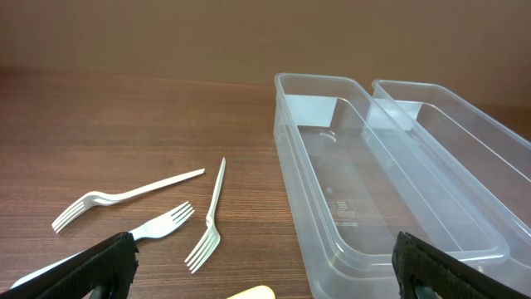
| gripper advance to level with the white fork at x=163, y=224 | 15.0 cm. |
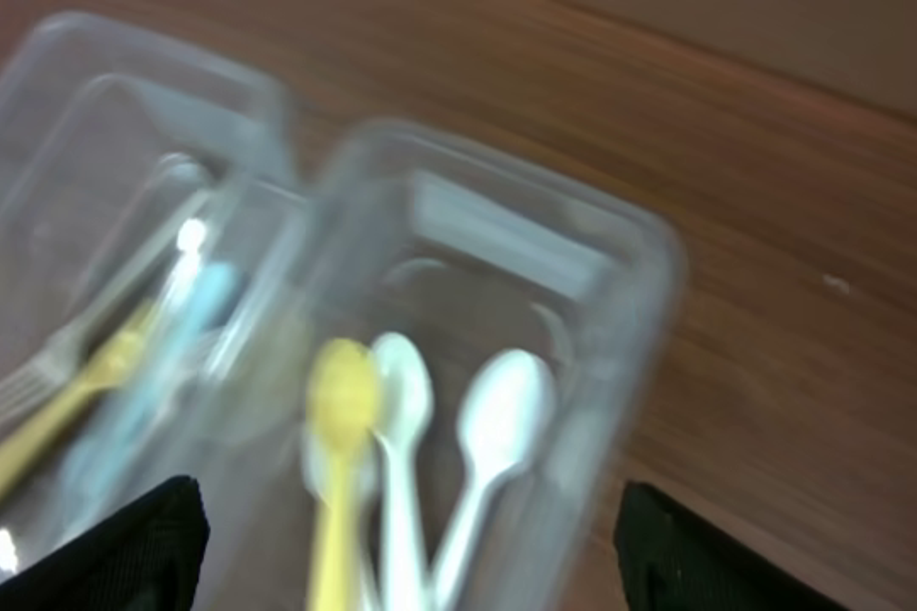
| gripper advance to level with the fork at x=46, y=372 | 18.7 cm. |
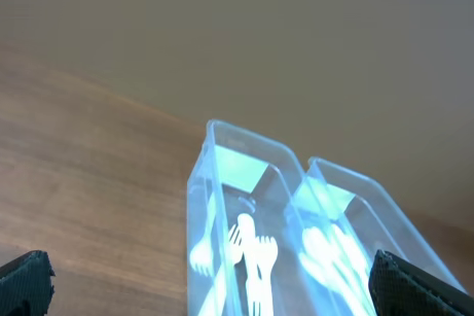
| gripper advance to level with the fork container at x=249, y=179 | 35.5 cm. |
